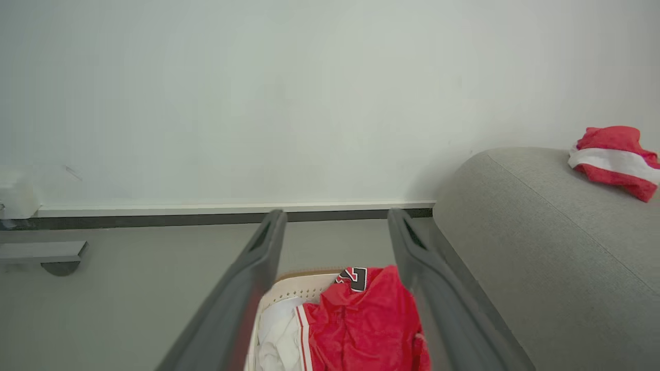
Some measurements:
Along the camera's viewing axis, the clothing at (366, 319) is eighteen inches out.
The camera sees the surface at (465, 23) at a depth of twenty-one inches.
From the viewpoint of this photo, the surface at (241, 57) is nineteen inches away.
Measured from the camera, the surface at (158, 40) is seventeen inches away.
